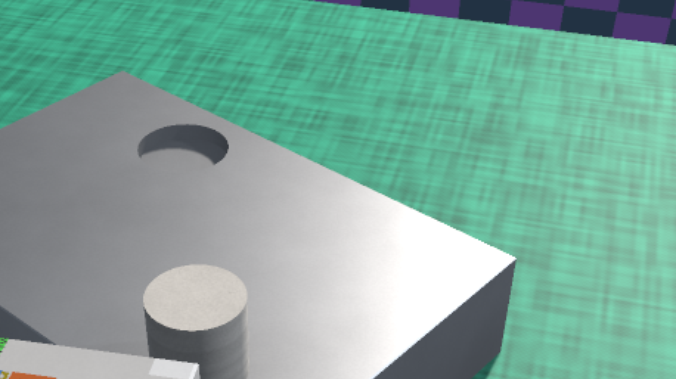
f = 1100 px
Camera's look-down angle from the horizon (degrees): 34°
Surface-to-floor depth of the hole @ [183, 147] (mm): 7 millimeters
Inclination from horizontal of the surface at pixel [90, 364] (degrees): 0°
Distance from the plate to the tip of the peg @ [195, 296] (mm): 28 millimeters
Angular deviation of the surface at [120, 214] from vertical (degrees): 90°
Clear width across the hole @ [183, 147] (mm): 35 millimeters
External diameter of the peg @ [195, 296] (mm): 29 millimeters
